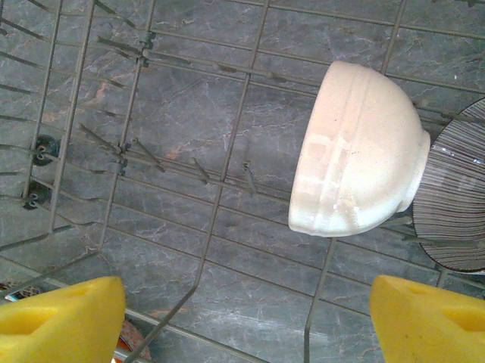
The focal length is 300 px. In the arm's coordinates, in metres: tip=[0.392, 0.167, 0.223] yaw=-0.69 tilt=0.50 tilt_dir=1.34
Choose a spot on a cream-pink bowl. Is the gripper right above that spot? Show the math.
Cream-pink bowl: pixel (356, 159)
Spot straight below the gripper: (295, 213)
Error right in the picture ≈ 0.040 m
Error up in the picture ≈ 0.044 m
Picture right, in the arm's axes = (cos(yaw), sin(yaw)) = (cos(-0.69), sin(-0.69)) = (0.771, -0.637)
Picture up, in the arm's axes = (-sin(yaw), cos(yaw)) = (0.637, 0.771)
Move = error right × picture right + error up × picture up = 0.040 × (0.771, -0.637) + 0.044 × (0.637, 0.771) = (0.059, 0.008) m
Goal = tip + move = (0.392, 0.167) + (0.059, 0.008) = (0.451, 0.175) m
Distance to move = √(0.059² + 0.008²) = 0.060 m
Lined up (within 0.02 m)? 0.060 ≥ 0.02, so no
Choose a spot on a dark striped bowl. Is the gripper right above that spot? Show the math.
Dark striped bowl: pixel (455, 204)
Spot straight below the gripper: (295, 213)
Error right in the picture ≈ 0.121 m
Error up in the picture ≈ 0.015 m
Picture right, in the arm's axes = (cos(yaw), sin(yaw)) = (cos(-0.69), sin(-0.69)) = (0.771, -0.637)
Picture up, in the arm's axes = (-sin(yaw), cos(yaw)) = (0.637, 0.771)
Move = error right × picture right + error up × picture up = 0.121 × (0.771, -0.637) + 0.015 × (0.637, 0.771) = (0.103, -0.066) m
Goal = tip + move = (0.392, 0.167) + (0.103, -0.066) = (0.495, 0.101) m
Distance to move = √(0.103² + (-0.066)²) = 0.122 m
Lined up (within 0.02 m)? 0.122 ≥ 0.02, so no
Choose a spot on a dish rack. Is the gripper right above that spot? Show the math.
Dish rack: pixel (220, 188)
Spot straight below the gripper: (295, 213)
Error right in the picture ≈ -0.065 m
Error up in the picture ≈ 0.025 m
Picture right, in the arm's axes = (cos(yaw), sin(yaw)) = (cos(-0.69), sin(-0.69)) = (0.771, -0.637)
Picture up, in the arm's axes = (-sin(yaw), cos(yaw)) = (0.637, 0.771)
Move = error right × picture right + error up × picture up = -0.065 × (0.771, -0.637) + 0.025 × (0.637, 0.771) = (-0.034, 0.061) m
Goal = tip + move = (0.392, 0.167) + (-0.034, 0.061) = (0.358, 0.228) m
Distance to move = √((-0.034)² + 0.061²) = 0.070 m
Lined up (within 0.02 m)? 0.070 ≥ 0.02, so no
